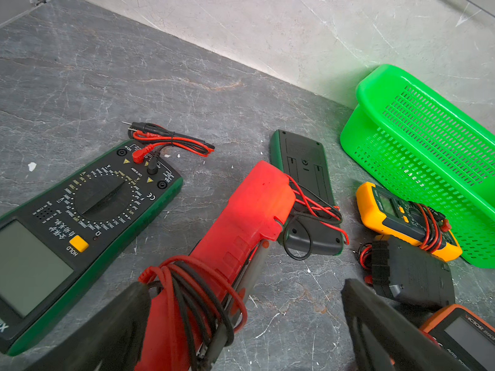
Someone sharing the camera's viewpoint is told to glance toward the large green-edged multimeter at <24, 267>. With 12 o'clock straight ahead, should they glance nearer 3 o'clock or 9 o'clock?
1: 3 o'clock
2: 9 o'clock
2
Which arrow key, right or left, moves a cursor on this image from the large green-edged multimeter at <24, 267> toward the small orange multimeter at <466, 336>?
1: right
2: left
1
